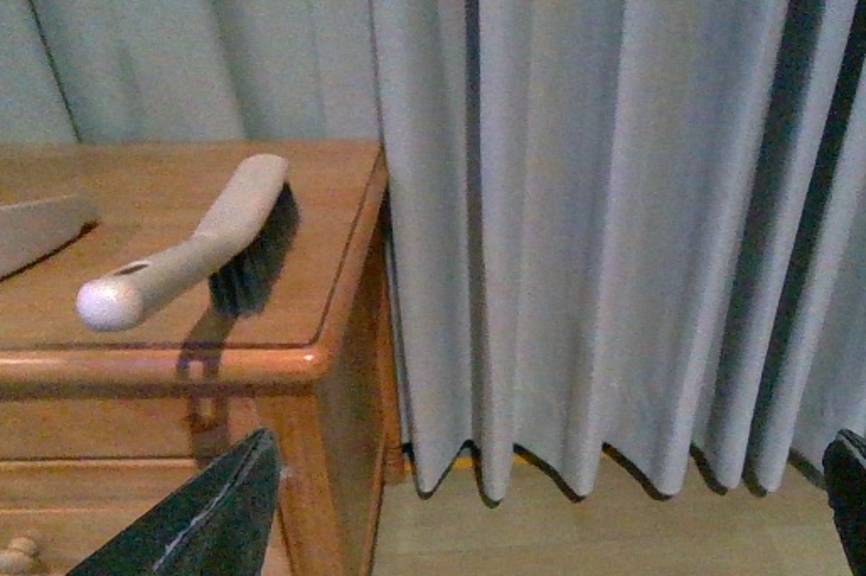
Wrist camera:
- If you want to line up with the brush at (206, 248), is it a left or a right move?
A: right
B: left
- B
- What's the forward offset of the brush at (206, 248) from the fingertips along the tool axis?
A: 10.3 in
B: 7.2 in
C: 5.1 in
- A
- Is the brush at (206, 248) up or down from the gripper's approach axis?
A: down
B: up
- A
